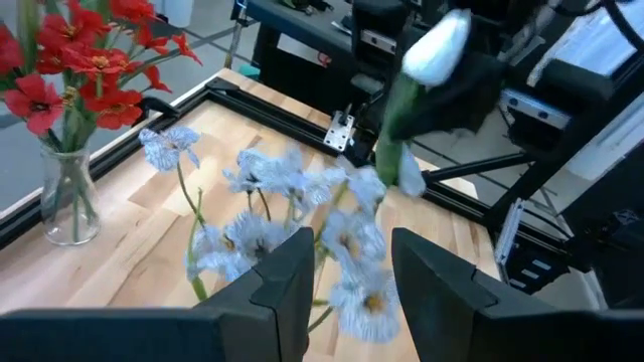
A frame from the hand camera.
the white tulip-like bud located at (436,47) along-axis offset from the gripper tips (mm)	125
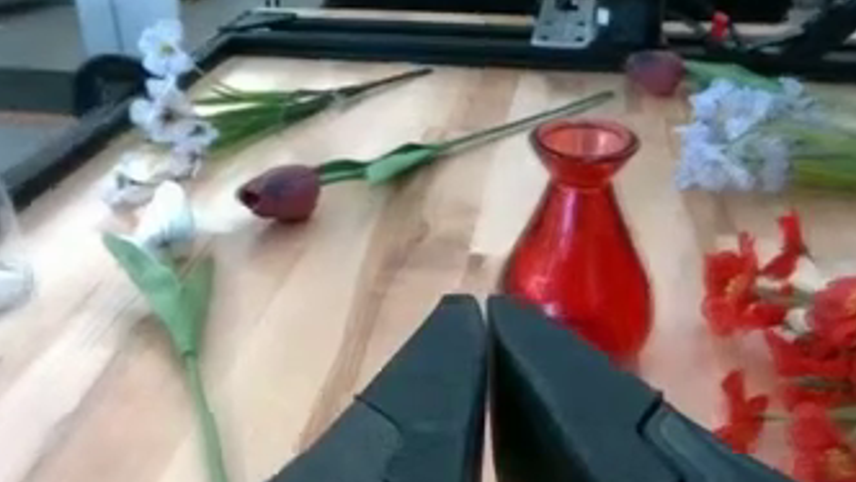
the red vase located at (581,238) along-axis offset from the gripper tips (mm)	211
